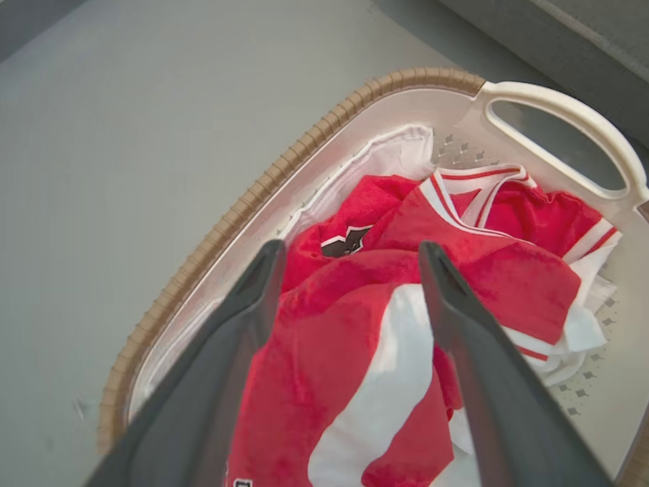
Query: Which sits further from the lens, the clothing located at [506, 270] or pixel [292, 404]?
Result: clothing located at [506, 270]
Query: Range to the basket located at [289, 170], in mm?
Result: 206
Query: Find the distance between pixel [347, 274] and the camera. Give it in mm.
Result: 187
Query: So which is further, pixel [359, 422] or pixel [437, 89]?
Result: pixel [437, 89]
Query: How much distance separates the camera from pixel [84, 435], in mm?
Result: 297
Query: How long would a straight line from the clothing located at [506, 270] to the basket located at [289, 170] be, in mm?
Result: 148
